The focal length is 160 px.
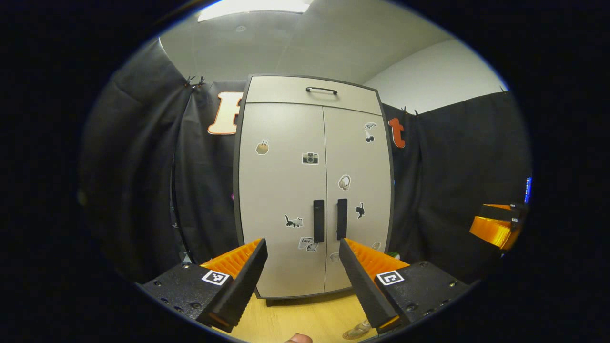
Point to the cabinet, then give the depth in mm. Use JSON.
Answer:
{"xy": [312, 190], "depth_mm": 406}

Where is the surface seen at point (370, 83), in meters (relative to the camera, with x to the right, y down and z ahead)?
(0.982, -1.533, 1.745)

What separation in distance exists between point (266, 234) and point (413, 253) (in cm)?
116.0

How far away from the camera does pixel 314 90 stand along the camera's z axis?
454 millimetres

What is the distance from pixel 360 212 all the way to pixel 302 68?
216.7cm

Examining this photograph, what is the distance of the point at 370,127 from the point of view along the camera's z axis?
461mm

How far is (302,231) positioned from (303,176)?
173mm

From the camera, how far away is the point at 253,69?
152.7 centimetres

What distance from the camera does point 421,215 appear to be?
79.4cm

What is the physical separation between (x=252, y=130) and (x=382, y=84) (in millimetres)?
2078

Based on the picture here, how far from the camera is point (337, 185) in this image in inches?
16.47

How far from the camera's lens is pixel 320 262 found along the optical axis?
0.390 m

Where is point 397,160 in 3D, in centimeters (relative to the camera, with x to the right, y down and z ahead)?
(59.2, -9.5, 83.5)

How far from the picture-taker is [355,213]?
0.416 meters

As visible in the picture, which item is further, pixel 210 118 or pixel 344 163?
pixel 210 118

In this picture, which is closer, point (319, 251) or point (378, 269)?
point (378, 269)

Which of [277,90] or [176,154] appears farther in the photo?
[176,154]

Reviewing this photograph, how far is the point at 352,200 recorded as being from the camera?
0.418m
